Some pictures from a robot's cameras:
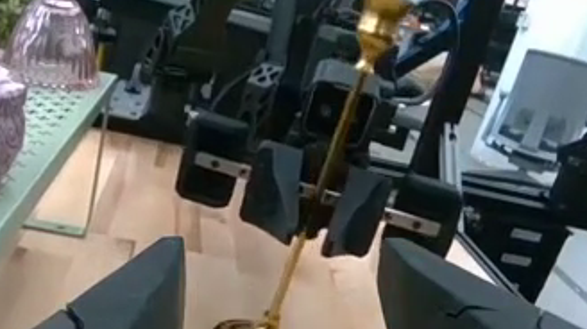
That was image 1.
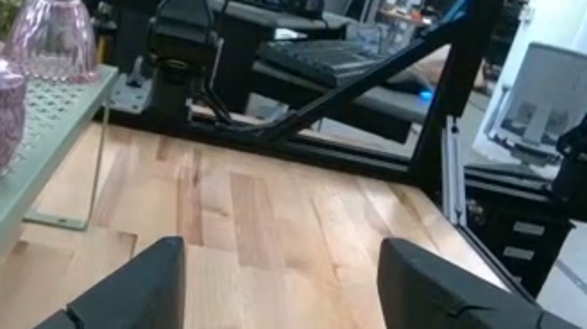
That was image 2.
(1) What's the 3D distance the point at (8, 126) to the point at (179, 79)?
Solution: Between the point at (8, 126) and the point at (179, 79), the distance is 55.4 cm.
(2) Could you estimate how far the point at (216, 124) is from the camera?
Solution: Relative to the camera, the point at (216, 124) sits at a depth of 77.6 cm.
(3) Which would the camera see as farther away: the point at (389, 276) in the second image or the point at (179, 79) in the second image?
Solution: Checking the point at (389, 276) in the second image against the point at (179, 79) in the second image, the farther from the camera turns out to be the point at (179, 79) in the second image.
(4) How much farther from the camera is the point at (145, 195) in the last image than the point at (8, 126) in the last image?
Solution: Along the optical axis, the point at (145, 195) in the last image lies beyond the point at (8, 126) in the last image by 34.7 cm.
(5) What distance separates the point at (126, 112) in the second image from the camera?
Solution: By my estimate, the point at (126, 112) in the second image is 71.9 cm from the camera.
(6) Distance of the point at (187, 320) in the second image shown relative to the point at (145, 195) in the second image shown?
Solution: The point at (145, 195) in the second image shown and the point at (187, 320) in the second image shown sit about 18.0 cm from each other.
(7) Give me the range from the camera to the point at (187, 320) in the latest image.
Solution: Measured from the camera, the point at (187, 320) in the latest image is 39.8 cm away.
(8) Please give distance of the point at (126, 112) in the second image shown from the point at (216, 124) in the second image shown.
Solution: The 3D distance between the point at (126, 112) in the second image shown and the point at (216, 124) in the second image shown comes to 12.2 cm.
